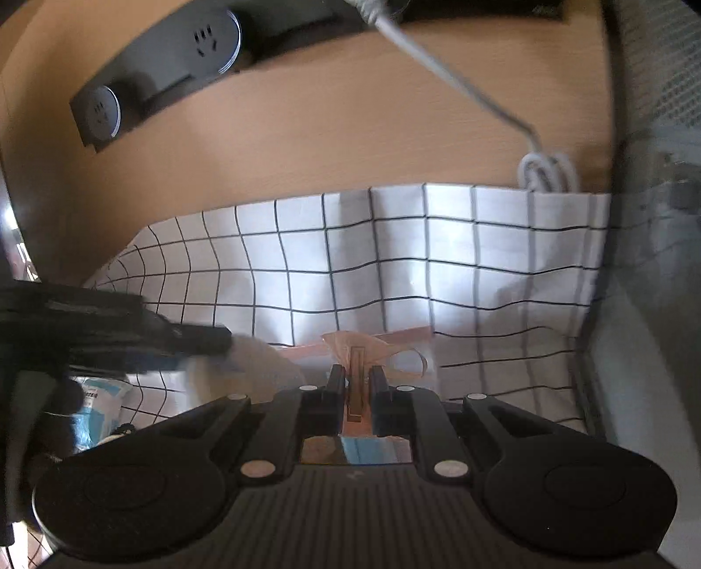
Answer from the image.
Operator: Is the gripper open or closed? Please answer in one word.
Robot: Closed
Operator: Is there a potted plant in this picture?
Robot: No, there isn't.
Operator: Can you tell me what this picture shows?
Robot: A black gripper holds something thin and pinkish in front of a white cloth with dark grid lines, with a few other items around it and a wooden surface with a black power strip beyond.
Operator: Estimate how far from the lens the blue-and-white packet @ (98, 408) is.
Robot: 0.315 meters
Operator: What depth does the camera see the wooden counter @ (329, 131) at?
Robot: 0.247 meters
